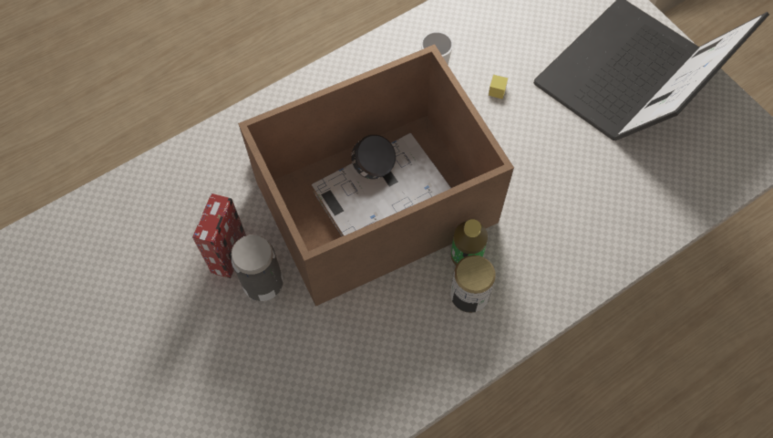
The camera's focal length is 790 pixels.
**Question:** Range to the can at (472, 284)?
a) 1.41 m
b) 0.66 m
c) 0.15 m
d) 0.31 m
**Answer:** a) 1.41 m

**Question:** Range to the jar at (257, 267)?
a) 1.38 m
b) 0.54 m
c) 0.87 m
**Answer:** a) 1.38 m

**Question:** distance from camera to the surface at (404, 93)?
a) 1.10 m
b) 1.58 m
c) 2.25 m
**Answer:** b) 1.58 m

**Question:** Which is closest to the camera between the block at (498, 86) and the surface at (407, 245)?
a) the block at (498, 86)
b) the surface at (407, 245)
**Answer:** b) the surface at (407, 245)

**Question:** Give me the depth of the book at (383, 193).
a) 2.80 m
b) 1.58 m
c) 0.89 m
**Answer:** b) 1.58 m

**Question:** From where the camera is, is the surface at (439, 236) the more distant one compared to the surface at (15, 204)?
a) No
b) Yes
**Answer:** a) No

